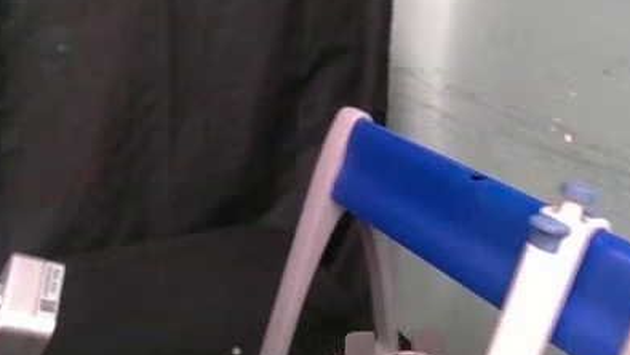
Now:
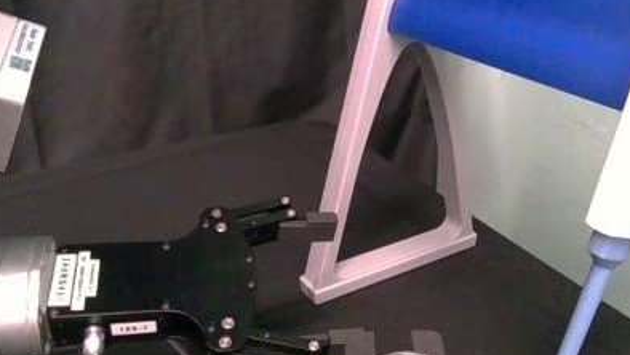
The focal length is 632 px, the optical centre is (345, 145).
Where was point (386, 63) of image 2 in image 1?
[328, 223]
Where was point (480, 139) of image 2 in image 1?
hidden
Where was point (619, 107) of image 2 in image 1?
[499, 308]
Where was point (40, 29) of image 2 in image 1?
[61, 269]
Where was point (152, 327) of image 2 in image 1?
out of view
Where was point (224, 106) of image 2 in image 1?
[182, 211]
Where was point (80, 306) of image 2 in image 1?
out of view
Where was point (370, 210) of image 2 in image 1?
[310, 324]
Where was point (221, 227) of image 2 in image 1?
out of view
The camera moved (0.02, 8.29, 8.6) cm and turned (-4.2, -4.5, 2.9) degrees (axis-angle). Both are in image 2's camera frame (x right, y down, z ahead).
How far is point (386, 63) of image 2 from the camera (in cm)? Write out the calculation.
Same point in image 1: (328, 223)
Lens distortion: small
Without the rotation = (328, 223) rotated by (4.2, 4.5, -2.9) degrees = (380, 176)
Disparity in y = 176 − 63 = 113 px
Pixels from centre = 176 − 145 = 31 px
Depth = (focal length × move down − pixels from centre × move ahead) ÷ disparity = (632 × 8.29 − 31 × 8.6) ÷ 113 = (5239.28 − 266.6) ÷ 113 = 4972.68 ÷ 113 = 44.0 cm
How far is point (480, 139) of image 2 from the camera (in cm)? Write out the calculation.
Same point in image 1: hidden, so can't triangulate
Depth by eye ≈ 104.2 cm
